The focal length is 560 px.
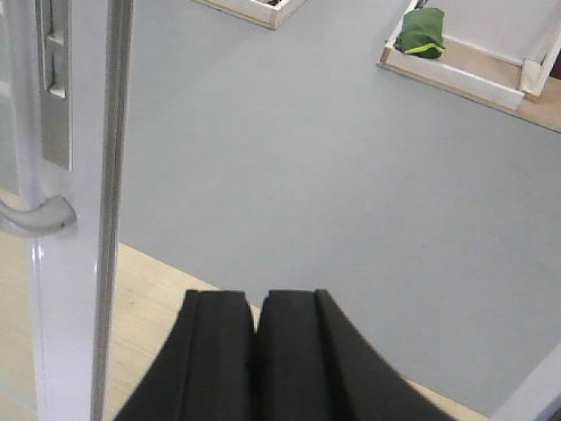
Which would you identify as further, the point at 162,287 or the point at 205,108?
the point at 205,108

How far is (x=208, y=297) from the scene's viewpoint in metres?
0.11

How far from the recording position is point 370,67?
8.329ft

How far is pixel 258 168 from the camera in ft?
5.94

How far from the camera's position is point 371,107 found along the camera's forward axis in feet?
7.45

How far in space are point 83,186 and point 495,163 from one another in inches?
78.01

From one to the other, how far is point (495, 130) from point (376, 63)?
1.980 ft

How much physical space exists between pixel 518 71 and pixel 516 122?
54.8 cm

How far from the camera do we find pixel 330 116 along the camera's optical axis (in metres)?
2.15

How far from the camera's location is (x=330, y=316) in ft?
0.34

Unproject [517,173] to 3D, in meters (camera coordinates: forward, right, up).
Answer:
(2.145, 0.877, 0.140)

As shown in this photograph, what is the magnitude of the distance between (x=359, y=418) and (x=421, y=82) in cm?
260.7

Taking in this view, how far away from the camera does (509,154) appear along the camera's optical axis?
2239mm

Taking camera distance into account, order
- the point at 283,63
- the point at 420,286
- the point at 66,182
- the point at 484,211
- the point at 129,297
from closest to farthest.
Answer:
the point at 66,182
the point at 129,297
the point at 420,286
the point at 484,211
the point at 283,63

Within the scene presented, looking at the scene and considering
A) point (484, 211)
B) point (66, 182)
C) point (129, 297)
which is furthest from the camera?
point (484, 211)

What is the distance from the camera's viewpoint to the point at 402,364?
1371mm

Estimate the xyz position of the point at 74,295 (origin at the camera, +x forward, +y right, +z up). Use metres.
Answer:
(0.554, -0.201, -0.083)

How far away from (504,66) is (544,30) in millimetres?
241

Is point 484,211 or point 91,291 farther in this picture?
point 484,211

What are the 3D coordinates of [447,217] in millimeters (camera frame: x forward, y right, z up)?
(1847, 536, -21)

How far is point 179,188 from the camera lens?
1654 mm

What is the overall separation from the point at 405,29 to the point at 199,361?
8.796ft

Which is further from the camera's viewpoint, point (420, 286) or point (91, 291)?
point (420, 286)
